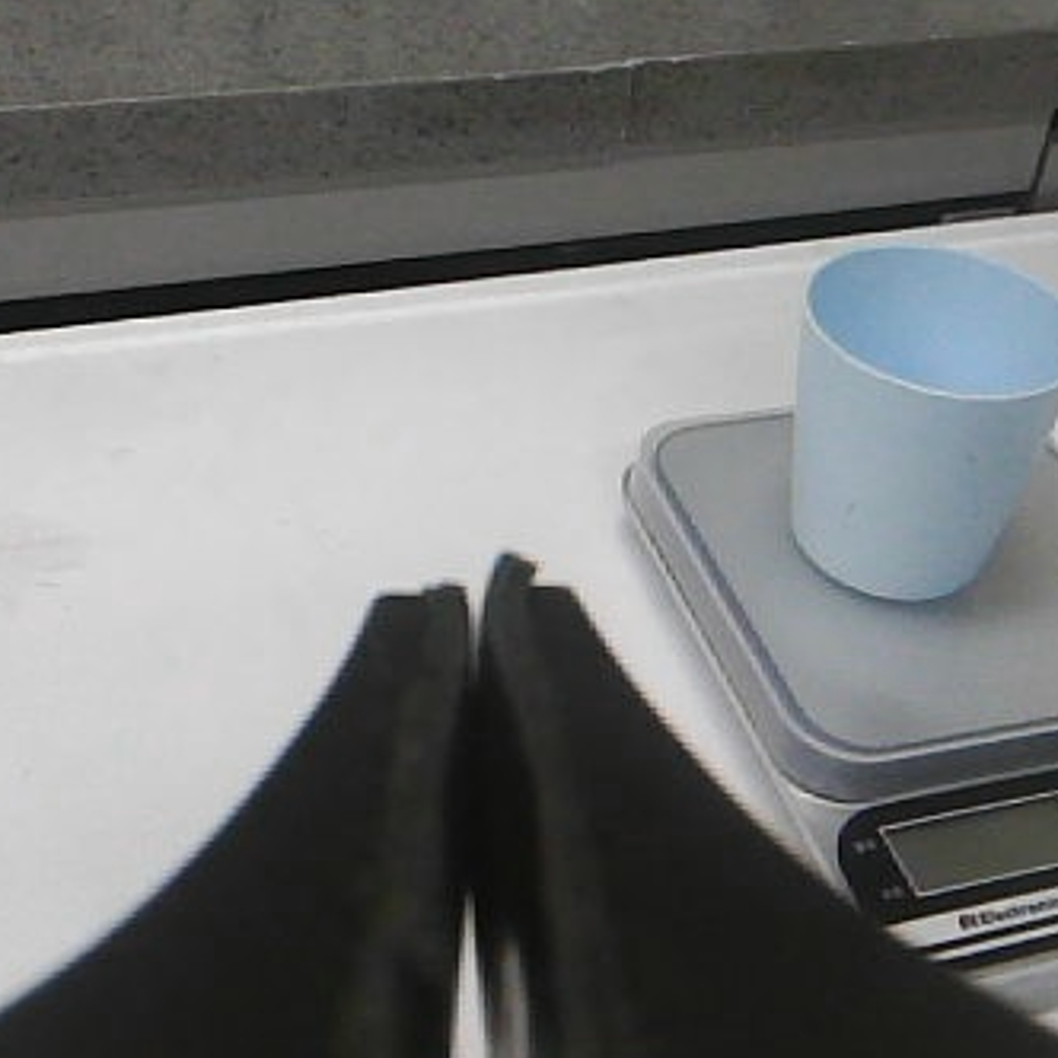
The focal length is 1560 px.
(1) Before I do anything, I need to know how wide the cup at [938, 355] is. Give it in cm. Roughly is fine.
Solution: 6 centimetres
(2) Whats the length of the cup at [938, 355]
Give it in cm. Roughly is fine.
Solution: 10 centimetres
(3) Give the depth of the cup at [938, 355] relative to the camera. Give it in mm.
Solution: 456 millimetres
